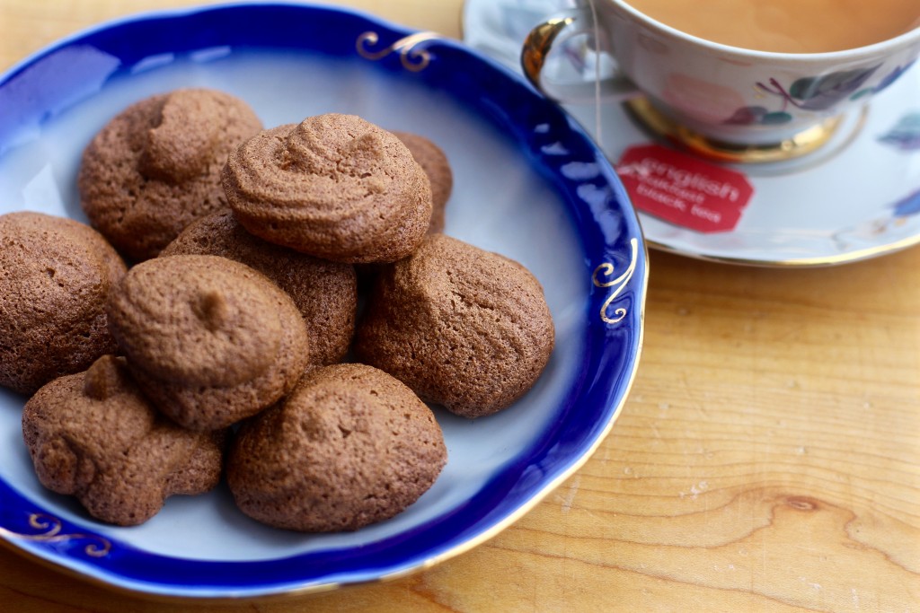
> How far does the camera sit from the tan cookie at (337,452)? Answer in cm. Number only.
25.2
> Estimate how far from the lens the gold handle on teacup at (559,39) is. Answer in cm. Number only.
31.0
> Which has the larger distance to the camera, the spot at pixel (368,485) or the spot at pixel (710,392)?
spot at pixel (710,392)
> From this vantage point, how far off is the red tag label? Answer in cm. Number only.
32.9
